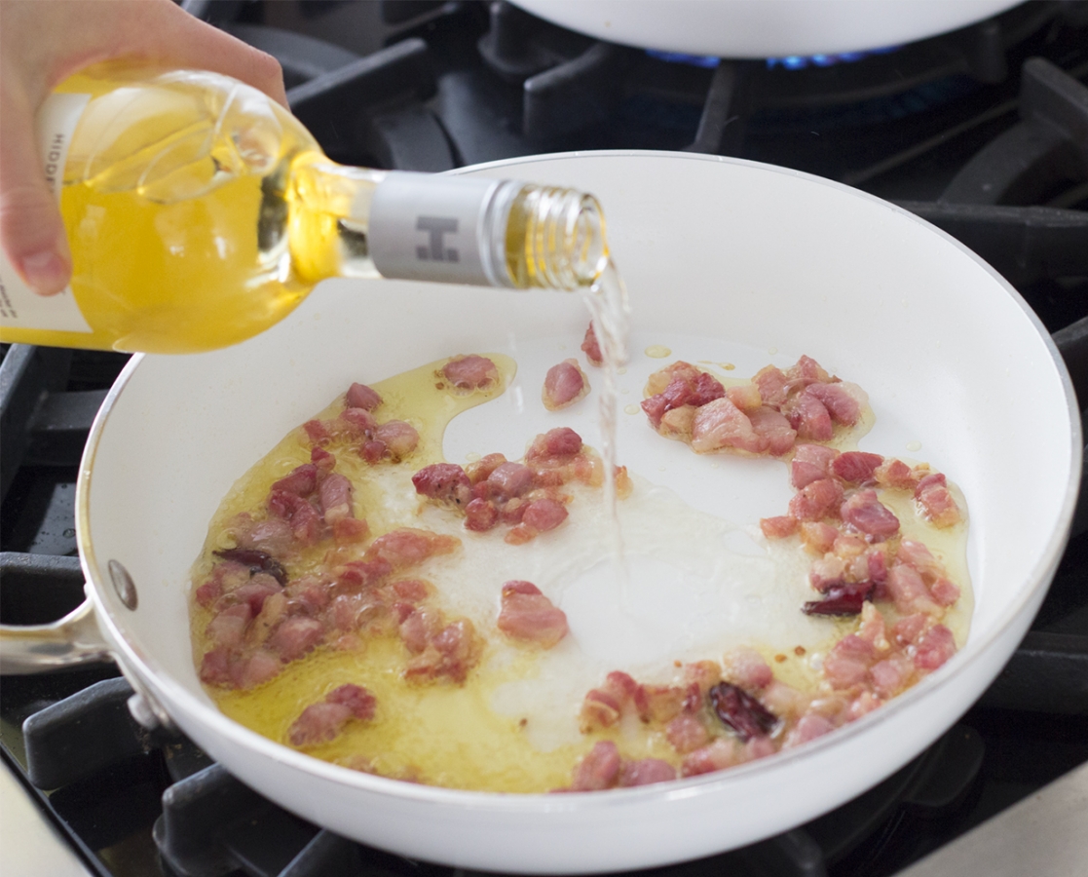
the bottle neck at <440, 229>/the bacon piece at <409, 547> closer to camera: bottle neck
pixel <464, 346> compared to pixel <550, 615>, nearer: pixel <550, 615>
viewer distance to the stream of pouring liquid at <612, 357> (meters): 0.523
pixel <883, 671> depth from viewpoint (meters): 0.466
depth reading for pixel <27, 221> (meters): 0.416
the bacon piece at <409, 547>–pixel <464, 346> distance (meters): 0.104
